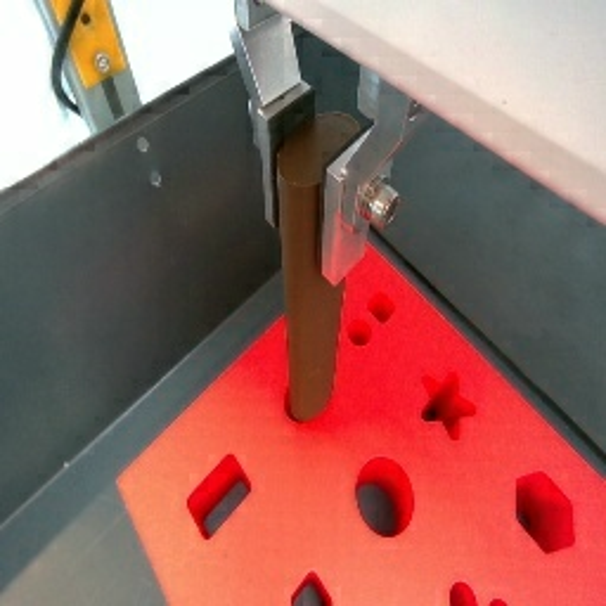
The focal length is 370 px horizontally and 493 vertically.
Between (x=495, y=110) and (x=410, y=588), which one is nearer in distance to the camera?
(x=495, y=110)

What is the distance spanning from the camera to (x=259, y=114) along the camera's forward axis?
0.13m

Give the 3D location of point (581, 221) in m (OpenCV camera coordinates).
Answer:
(0.219, -0.047, 0.281)

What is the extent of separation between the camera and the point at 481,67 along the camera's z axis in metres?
0.06

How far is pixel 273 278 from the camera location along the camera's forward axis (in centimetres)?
35.9

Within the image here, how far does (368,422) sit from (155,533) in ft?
0.46

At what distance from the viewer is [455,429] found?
0.25 m

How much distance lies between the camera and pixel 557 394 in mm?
293

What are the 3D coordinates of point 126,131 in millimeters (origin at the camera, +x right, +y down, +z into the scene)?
(-109, -82, 235)

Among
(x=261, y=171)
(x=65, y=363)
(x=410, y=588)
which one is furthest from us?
(x=261, y=171)

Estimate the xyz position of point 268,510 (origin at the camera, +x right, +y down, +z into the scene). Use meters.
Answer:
(-0.017, 0.094, 0.222)

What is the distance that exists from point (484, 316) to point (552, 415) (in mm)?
78

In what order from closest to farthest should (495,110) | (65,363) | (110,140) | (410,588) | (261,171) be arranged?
(495,110) < (410,588) < (110,140) < (65,363) < (261,171)

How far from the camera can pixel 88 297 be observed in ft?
0.83

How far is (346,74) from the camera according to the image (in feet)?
1.08

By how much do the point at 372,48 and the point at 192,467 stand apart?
0.21 metres

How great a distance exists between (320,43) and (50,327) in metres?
0.26

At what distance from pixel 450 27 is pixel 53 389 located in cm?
28.9

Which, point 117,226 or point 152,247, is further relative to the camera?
point 152,247

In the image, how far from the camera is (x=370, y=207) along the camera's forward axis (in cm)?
12.0

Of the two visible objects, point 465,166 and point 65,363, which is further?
point 465,166

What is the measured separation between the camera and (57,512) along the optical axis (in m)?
0.27

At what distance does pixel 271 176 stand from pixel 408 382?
16.6 centimetres
